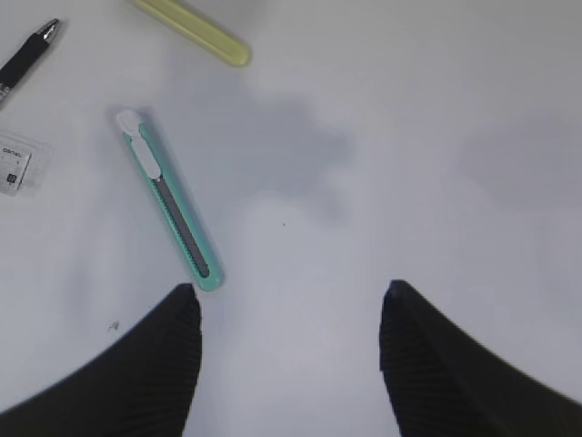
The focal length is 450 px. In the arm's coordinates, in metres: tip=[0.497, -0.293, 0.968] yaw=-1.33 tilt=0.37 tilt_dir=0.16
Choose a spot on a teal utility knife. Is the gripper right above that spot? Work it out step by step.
Teal utility knife: pixel (150, 157)
Spot straight below the gripper: (275, 221)
Offset right in the picture ≈ -0.080 m
Offset up in the picture ≈ 0.043 m
Picture right, in the arm's axes = (cos(yaw), sin(yaw)) = (cos(-1.33), sin(-1.33)) = (0.238, -0.971)
Picture up, in the arm's axes = (-sin(yaw), cos(yaw)) = (0.971, 0.238)
Move = offset right × picture right + offset up × picture up = -0.080 × (0.238, -0.971) + 0.043 × (0.971, 0.238) = (0.023, 0.088) m
Goal = tip + move = (0.497, -0.293) + (0.023, 0.088) = (0.520, -0.205) m
Distance to move = √(0.023² + 0.088²) = 0.091 m
Lined up (within 0.02 m)? 0.091 ≥ 0.02, so no
